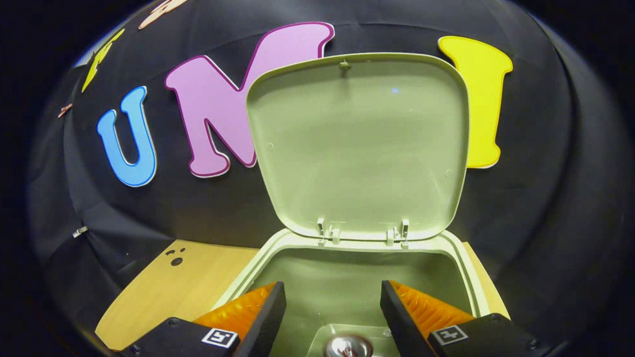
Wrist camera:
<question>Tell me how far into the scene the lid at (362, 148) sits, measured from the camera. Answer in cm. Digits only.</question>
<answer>16.8</answer>
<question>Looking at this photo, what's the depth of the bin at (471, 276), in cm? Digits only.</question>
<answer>10.7</answer>
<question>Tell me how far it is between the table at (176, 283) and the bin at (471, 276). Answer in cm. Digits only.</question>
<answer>75.8</answer>
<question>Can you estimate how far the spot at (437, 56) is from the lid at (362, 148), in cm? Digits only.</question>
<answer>25.5</answer>
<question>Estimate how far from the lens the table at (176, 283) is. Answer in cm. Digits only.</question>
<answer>47.5</answer>
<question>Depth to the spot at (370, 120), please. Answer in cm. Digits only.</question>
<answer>15.6</answer>
